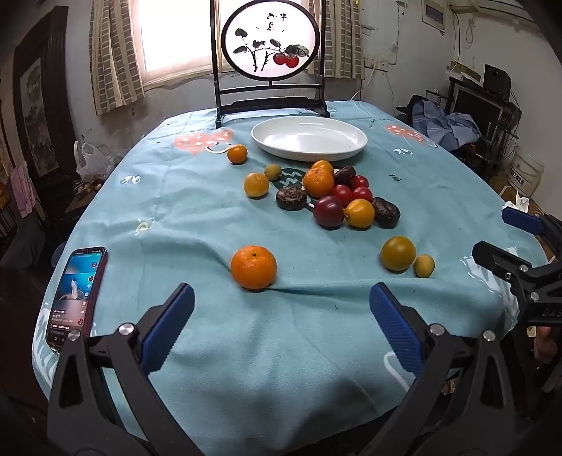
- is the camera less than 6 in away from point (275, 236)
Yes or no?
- No.
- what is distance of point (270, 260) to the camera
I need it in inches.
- Maybe 7.9 in.
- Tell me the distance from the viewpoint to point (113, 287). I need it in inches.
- That's 7.7 in.
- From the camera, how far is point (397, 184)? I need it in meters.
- 0.342 m or so.
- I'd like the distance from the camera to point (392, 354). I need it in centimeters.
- It's roughly 13.8 cm from the lens.
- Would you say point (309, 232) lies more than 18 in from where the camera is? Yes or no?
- No.
